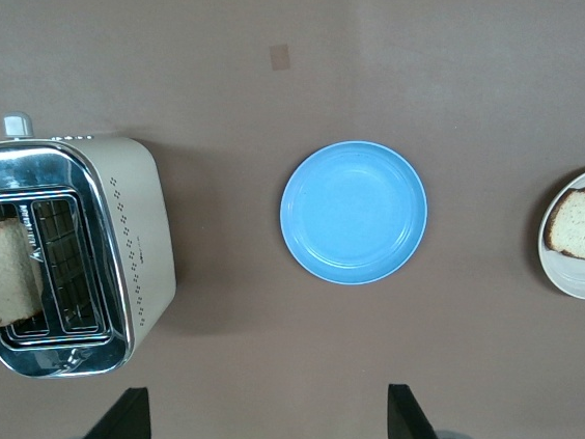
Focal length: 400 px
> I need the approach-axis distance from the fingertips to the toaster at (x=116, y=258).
Close to 23.9 centimeters.
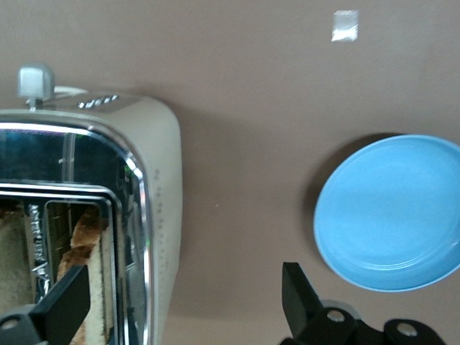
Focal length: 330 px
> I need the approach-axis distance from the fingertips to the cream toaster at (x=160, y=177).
Close to 9.0 centimeters.
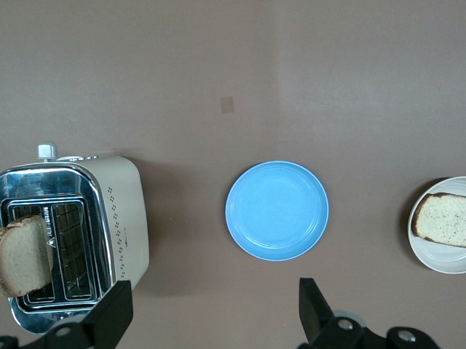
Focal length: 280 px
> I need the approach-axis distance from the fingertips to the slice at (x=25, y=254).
Close to 20.3 centimeters.
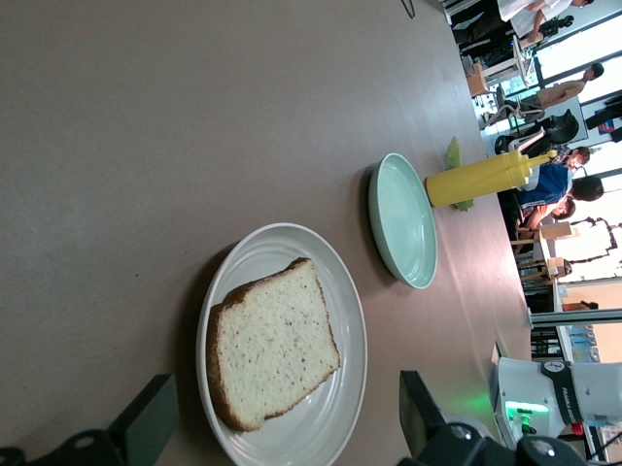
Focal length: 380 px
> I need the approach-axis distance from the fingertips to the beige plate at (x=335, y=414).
Close to 17.2 centimeters.
